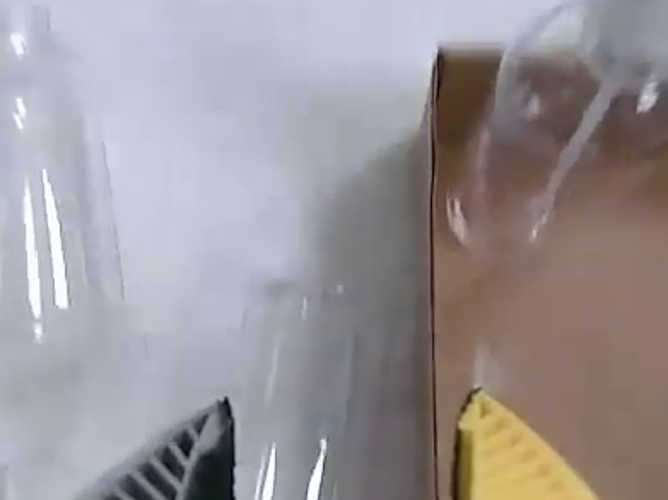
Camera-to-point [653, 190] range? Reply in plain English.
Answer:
Along the camera's viewing axis, point [653, 190] is 253 mm out.
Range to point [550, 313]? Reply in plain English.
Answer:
In camera coordinates, point [550, 313] has a depth of 238 mm.
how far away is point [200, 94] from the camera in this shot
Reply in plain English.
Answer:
The distance from the camera to point [200, 94] comes out to 262 mm.
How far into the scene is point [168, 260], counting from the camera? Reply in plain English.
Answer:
Point [168, 260] appears at a camera distance of 241 mm.
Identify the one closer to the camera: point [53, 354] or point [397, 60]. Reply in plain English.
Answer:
Of point [53, 354] and point [397, 60], the shallower in depth is point [53, 354].
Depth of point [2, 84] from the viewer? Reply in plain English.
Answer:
Point [2, 84] lies at roughly 259 mm from the camera.
